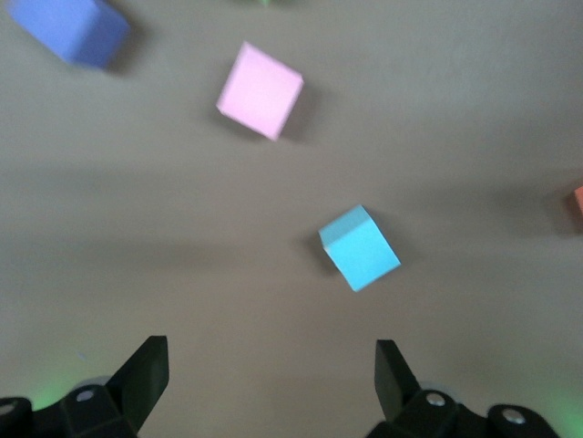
Question: Which way in the image would the light blue block at (355, 244) need to slide to cover the pink block at (261, 88), right or left?
Answer: left

Question: Scanning the image from right to left, is the pink block at (261, 88) passed before the light blue block at (355, 244)?
Answer: no

